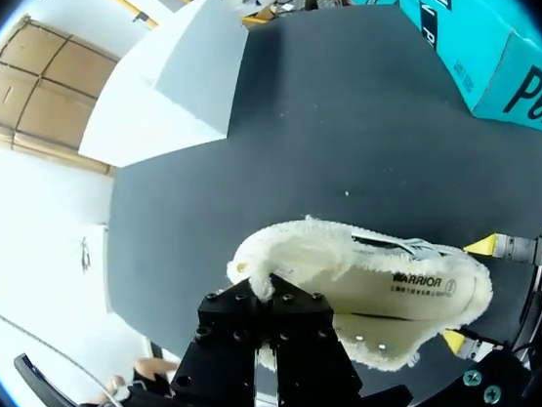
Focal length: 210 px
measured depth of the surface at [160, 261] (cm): 31
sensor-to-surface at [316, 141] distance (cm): 24
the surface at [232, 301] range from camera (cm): 9
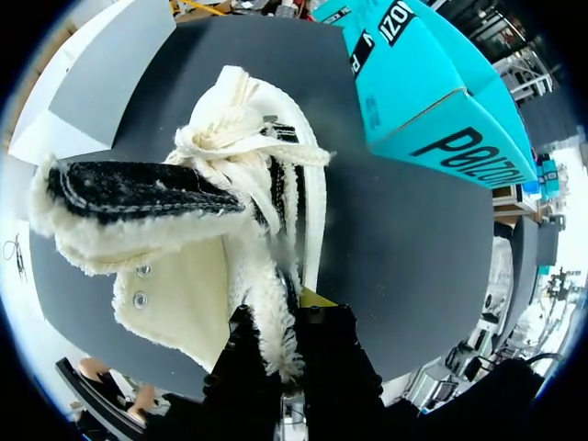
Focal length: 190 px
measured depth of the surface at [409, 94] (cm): 13
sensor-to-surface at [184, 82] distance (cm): 19
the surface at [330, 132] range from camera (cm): 22
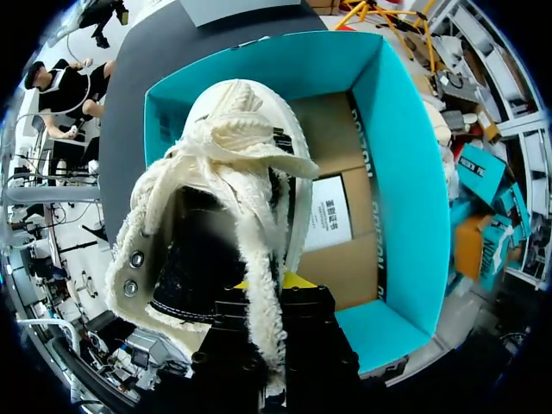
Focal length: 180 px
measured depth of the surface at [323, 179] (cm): 28
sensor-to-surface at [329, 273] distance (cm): 28
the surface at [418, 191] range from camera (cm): 16
